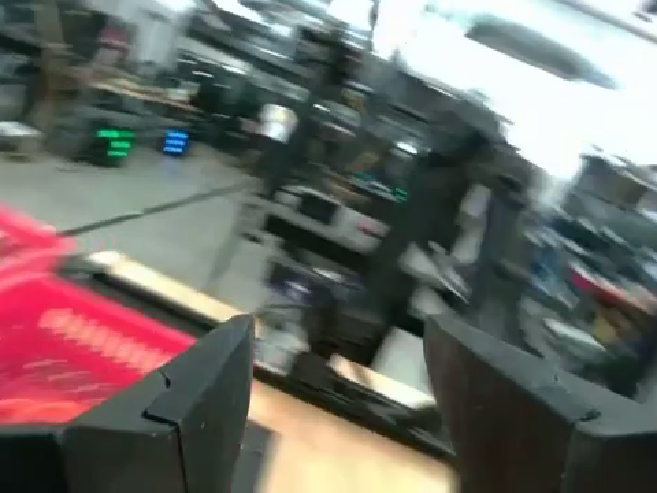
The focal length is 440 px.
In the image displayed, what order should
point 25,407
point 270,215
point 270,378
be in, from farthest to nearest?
1. point 270,215
2. point 270,378
3. point 25,407

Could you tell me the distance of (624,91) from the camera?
413.6 centimetres

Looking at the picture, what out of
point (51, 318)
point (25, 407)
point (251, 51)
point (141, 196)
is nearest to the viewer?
point (25, 407)

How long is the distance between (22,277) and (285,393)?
420mm

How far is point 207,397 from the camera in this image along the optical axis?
2.66 inches

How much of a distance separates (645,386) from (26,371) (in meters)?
0.64

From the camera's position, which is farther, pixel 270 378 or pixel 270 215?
pixel 270 215

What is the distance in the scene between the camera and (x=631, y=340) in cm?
55.4

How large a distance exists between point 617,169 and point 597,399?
5043mm

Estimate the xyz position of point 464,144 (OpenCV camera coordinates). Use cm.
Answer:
(13.1, -9.9, 44.0)

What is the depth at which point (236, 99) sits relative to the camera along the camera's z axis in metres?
5.33

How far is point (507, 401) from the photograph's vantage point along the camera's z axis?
0.07 metres

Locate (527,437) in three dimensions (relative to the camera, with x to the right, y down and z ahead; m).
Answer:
(0.030, 0.029, 0.069)

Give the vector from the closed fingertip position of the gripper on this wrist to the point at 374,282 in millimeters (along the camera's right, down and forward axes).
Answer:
(52, 25, 442)

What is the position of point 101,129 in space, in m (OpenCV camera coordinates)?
(-2.309, -1.191, 4.362)

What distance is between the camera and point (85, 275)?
1.944 ft

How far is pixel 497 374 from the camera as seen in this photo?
0.08m

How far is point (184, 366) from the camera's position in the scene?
0.07 meters

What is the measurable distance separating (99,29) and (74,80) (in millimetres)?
531

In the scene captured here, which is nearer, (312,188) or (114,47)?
(312,188)

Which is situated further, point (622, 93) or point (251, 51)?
point (251, 51)

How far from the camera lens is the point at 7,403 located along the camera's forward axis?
19.1 centimetres

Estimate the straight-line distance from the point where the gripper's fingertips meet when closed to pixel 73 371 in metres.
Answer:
0.18

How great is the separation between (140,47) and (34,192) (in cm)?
238.3

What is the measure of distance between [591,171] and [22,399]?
499.5 centimetres

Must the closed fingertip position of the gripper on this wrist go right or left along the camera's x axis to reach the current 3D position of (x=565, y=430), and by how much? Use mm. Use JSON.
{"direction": "right", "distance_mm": 29}

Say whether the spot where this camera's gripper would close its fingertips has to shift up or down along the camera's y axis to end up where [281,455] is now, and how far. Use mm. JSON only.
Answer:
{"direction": "down", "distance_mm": 201}
